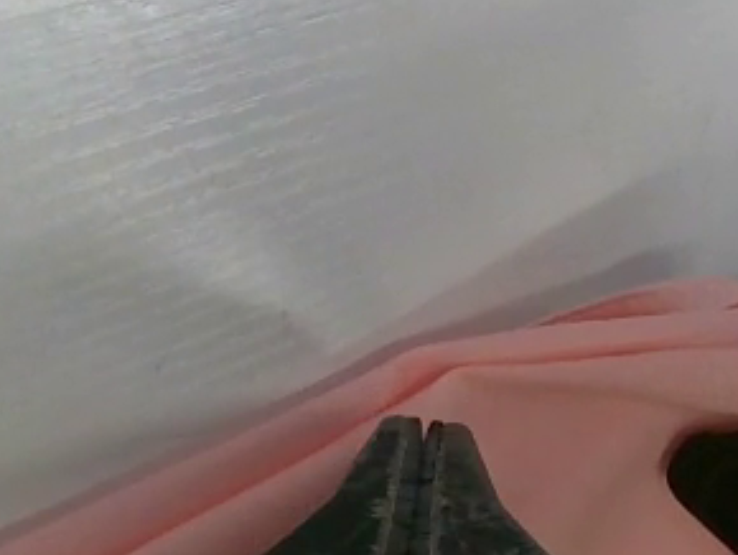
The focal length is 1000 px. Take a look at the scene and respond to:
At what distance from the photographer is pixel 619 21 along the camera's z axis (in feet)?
0.597

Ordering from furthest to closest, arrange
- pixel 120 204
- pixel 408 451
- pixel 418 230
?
pixel 418 230 > pixel 120 204 > pixel 408 451

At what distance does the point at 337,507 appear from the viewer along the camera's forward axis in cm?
10.6

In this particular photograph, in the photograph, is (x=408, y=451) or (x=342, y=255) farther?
(x=342, y=255)

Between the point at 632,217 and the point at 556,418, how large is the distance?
47 millimetres

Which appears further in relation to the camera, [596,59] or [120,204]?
[596,59]

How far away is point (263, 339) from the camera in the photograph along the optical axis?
162 millimetres

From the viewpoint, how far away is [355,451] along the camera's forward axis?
164 millimetres

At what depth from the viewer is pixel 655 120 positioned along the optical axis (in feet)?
0.624

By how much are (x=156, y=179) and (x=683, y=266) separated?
10.8 centimetres

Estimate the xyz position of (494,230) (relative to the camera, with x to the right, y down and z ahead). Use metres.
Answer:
(0.023, -0.008, 0.178)

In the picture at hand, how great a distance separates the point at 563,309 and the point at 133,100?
8.8 cm

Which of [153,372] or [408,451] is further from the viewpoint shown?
[153,372]

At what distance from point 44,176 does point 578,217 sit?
0.095 meters

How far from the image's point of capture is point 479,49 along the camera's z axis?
170 mm

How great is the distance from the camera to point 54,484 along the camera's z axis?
0.151 metres

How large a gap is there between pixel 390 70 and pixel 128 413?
0.068 metres

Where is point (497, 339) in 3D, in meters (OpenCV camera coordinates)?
(0.022, 0.011, 0.170)

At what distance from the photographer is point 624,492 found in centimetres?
17.4

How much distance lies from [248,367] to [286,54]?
4.9 cm

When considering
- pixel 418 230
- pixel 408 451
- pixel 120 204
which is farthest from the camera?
pixel 418 230

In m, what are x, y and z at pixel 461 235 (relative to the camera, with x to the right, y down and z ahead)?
(0.017, -0.007, 0.175)

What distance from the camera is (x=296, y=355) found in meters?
0.165
